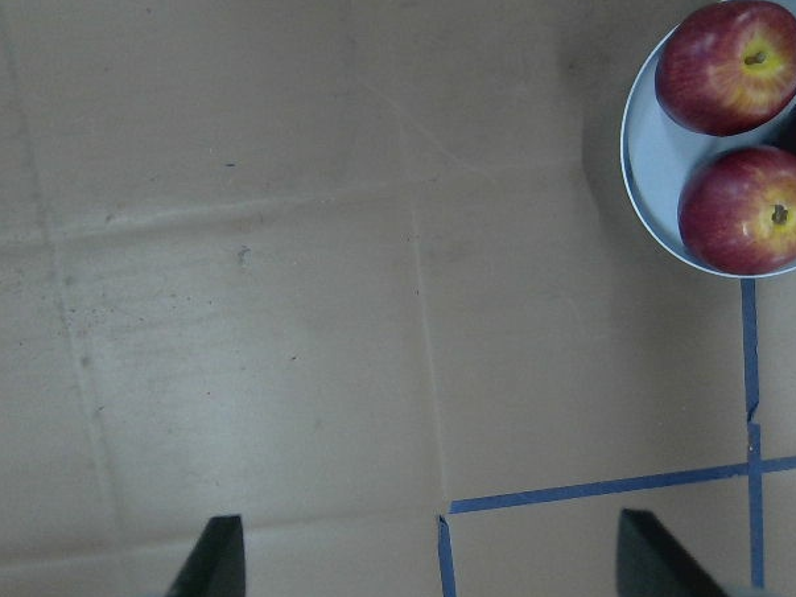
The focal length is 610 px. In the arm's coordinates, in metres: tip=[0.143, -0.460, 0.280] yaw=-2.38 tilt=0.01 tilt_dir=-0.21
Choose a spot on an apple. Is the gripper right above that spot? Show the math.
Apple: pixel (741, 200)
Where the gripper would land: (401, 353)
Gap right in the picture ≈ 0.202 m
Gap up in the picture ≈ 0.102 m
Picture right, in the arm's axes = (cos(yaw), sin(yaw)) = (cos(-2.38), sin(-2.38)) = (-0.724, -0.690)
Picture up, in the arm's axes = (-sin(yaw), cos(yaw)) = (0.690, -0.724)
Move = gap right · picture right + gap up · picture up = 0.202 · (-0.724, -0.690) + 0.102 · (0.690, -0.724) = (-0.076, -0.213) m
Goal = tip + move = (0.143, -0.460) + (-0.076, -0.213) = (0.067, -0.673) m
Length of the move = √((-0.076)² + (-0.213)²) = 0.226 m
Lined up (within 0.02 m)? 0.226 ≥ 0.02, so no
